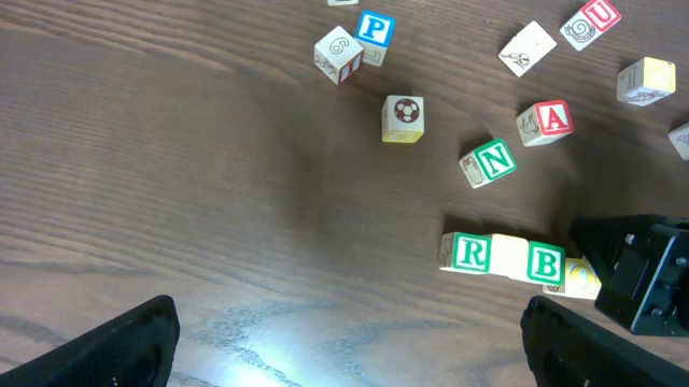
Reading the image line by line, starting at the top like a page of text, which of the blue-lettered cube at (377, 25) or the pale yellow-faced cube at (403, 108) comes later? The pale yellow-faced cube.
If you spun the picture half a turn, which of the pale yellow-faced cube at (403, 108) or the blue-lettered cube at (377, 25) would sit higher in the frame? The pale yellow-faced cube.
